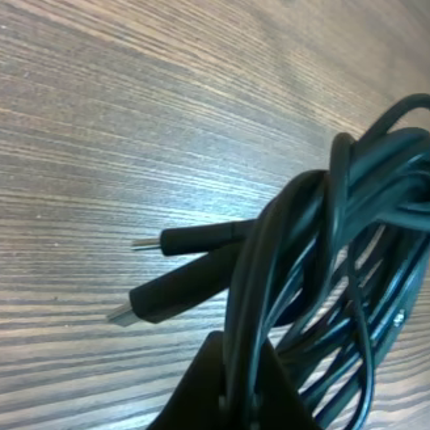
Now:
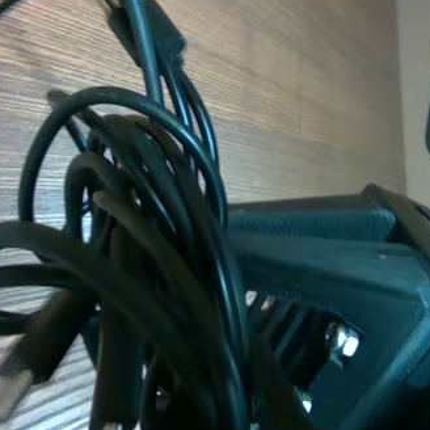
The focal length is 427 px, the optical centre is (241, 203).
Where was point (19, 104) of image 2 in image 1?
[185, 105]
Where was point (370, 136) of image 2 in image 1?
out of view
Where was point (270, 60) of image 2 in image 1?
[409, 87]
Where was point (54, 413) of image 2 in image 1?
hidden
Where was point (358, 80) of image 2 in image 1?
out of view
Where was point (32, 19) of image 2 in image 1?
[206, 29]
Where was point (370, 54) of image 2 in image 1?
out of view
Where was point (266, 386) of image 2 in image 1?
on the gripper
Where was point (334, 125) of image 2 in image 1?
out of view
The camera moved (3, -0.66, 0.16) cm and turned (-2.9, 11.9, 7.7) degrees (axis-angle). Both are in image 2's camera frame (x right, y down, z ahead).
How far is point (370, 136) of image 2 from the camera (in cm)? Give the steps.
Match in image 1: out of view, so can't triangulate
Depth ≈ 70.0 cm
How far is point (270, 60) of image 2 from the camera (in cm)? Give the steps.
Match in image 1: (409, 87)
Lens distortion: small
With the camera's turn undone = (409, 87) rotated by (2.9, -11.9, -7.7) degrees = (298, 55)
Disparity in x = 298 - 270 = 28 px
Pixels from centre = 298 - 241 = 57 px
Depth = (focal length · move right - pixels from centre · move ahead) / disparity = (427 · 3 - 57 · 0.16) / 28 = (1281 - 9.12) / 28 = 1271.88 / 28 = 45.4 cm
